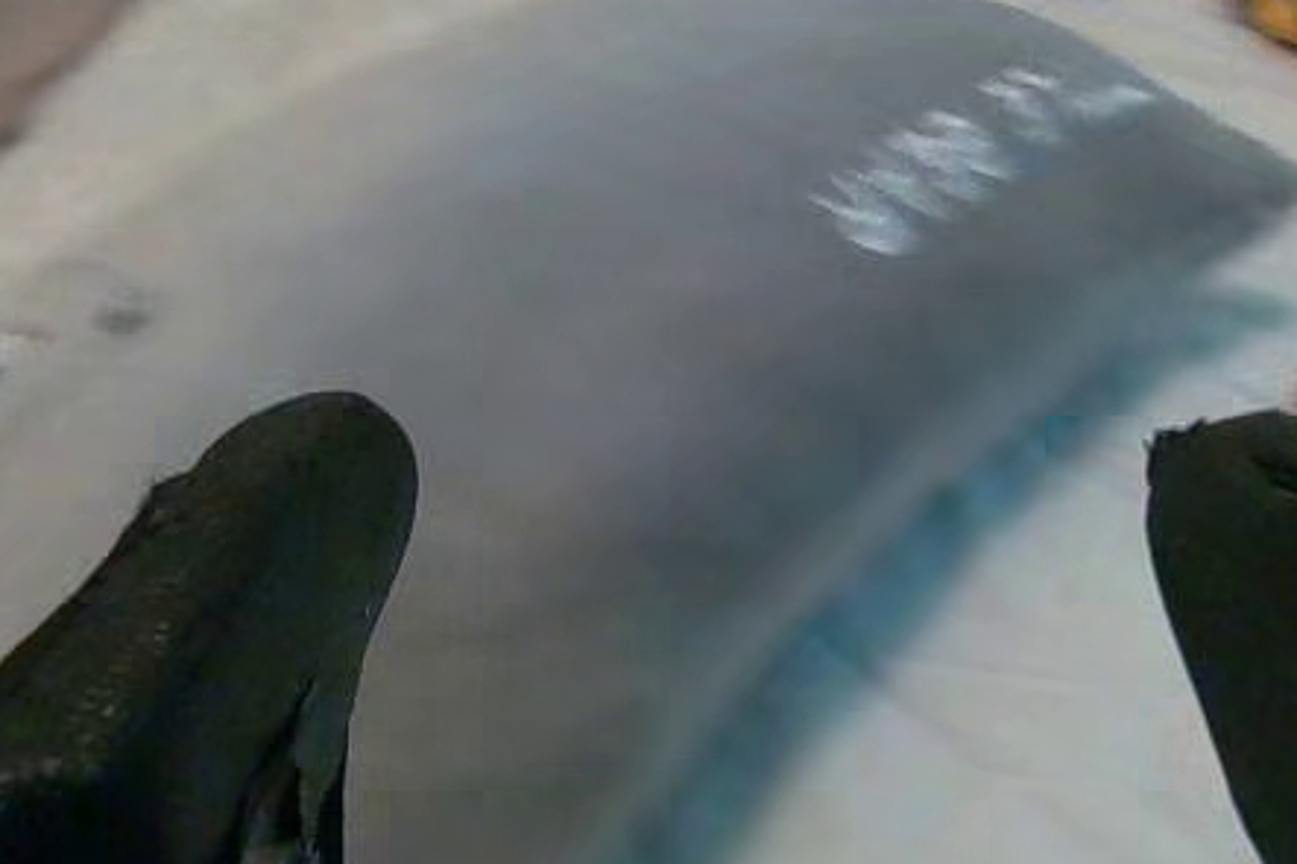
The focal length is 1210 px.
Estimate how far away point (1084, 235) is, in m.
0.326
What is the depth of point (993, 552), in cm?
35.6
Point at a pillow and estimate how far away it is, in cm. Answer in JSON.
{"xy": [701, 259], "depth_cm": 26.7}
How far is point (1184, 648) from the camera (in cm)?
9.6
